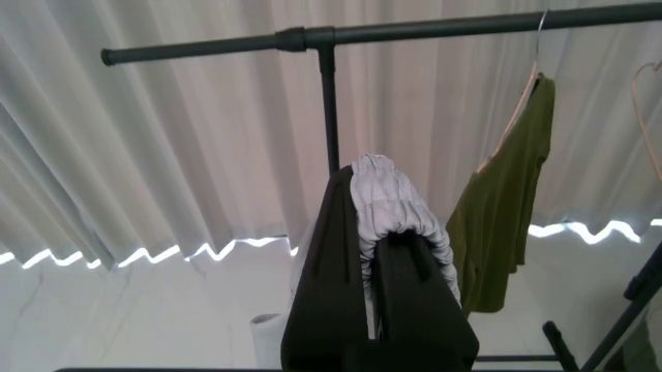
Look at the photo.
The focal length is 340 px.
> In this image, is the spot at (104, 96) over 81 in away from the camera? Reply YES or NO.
NO
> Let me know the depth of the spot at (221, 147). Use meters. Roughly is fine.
Its depth is about 1.37 m.
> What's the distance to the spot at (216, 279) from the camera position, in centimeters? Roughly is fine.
Estimated at 152 cm.
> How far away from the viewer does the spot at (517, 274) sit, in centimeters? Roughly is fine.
139 cm from the camera.
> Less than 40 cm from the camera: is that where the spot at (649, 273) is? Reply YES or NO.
NO
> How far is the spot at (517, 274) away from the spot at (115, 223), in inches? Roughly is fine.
Roughly 70 in in a straight line.
